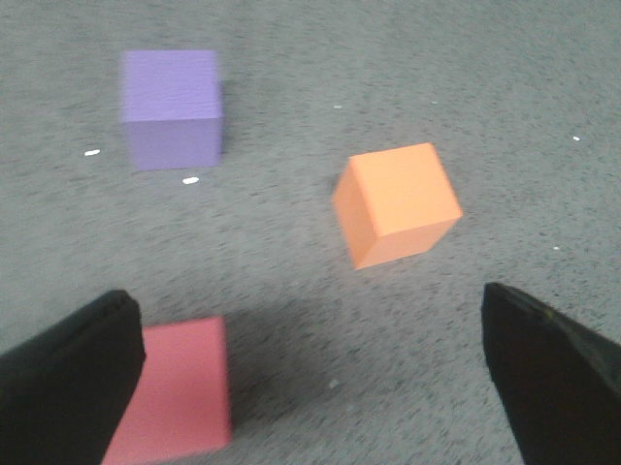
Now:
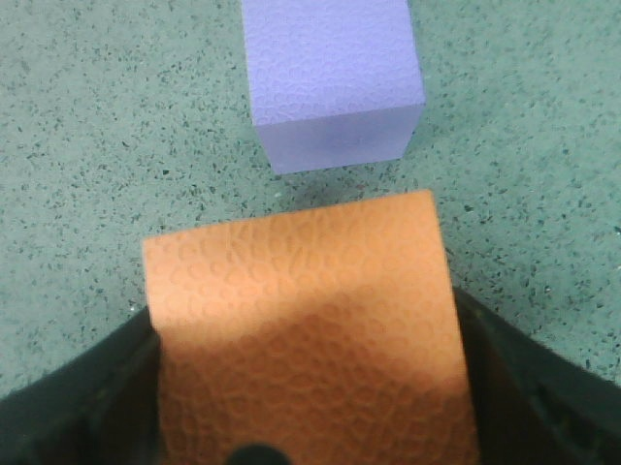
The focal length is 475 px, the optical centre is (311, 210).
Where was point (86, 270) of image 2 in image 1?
out of view
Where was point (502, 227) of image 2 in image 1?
[274, 205]
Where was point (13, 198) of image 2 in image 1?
out of view
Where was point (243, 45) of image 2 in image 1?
[119, 97]
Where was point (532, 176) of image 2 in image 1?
[292, 179]
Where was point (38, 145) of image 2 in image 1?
out of view
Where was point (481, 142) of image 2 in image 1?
[265, 160]
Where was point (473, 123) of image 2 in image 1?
[260, 150]
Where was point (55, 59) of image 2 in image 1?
out of view
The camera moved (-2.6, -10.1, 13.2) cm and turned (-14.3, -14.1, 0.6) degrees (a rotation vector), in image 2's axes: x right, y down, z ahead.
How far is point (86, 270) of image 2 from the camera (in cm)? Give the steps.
Same point in image 1: out of view, so can't triangulate
Depth ≈ 21.9 cm
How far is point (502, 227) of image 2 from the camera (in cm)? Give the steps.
Same point in image 1: (274, 205)
Lens distortion: small
With the camera's turn undone = (274, 205) rotated by (14.3, 14.1, -0.6) degrees = (392, 82)
Parallax in y = 82 - 227 = -145 px
Pixels from centre = 82 - 210 = -128 px
Depth = (focal length * move down - pixels from centre * move ahead) / parallax = (475 * (-10.1) - (-128) * 13.2) / (-145) = (-4797.5 - (-1689.6)) / (-145) = -3107.9 / (-145) = 21.4 cm
